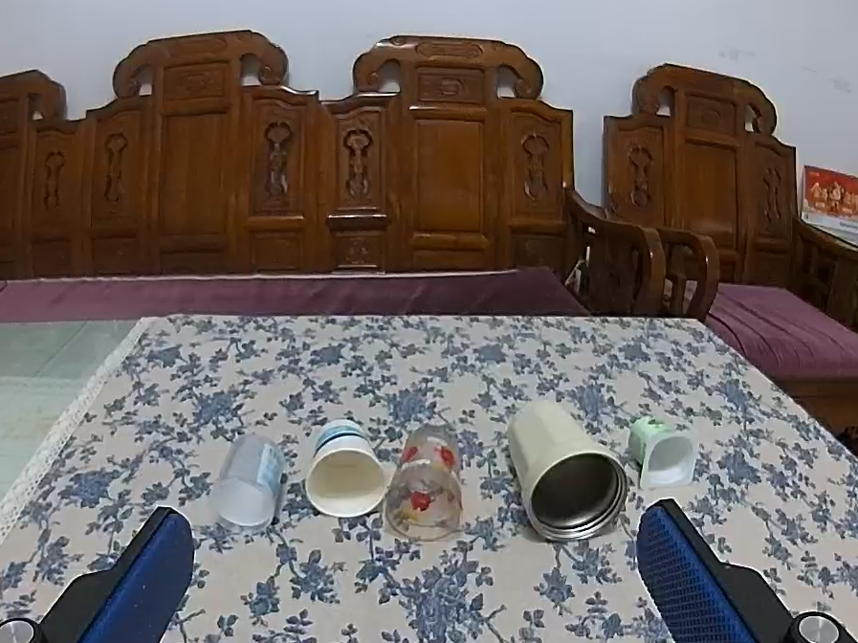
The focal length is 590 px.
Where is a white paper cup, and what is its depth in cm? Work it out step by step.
Location: (342, 471)
Opposite edges: (311, 457), (388, 484)
Span in the image = sqrt((388 - 311)**2 + (484 - 457)**2) = 82 px
Actual span ~ 7.2 cm
Depth = focal length * actual span / span in the image = 590 * 7.2 / 82 = 51.8 cm
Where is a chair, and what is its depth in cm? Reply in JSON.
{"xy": [752, 232], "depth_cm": 161.7}
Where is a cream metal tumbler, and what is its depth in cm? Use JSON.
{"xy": [565, 483], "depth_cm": 53.1}
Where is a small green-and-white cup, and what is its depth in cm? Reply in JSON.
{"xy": [661, 453], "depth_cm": 55.7}
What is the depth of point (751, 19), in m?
1.46
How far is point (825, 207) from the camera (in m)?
1.60
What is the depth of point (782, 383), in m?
1.11
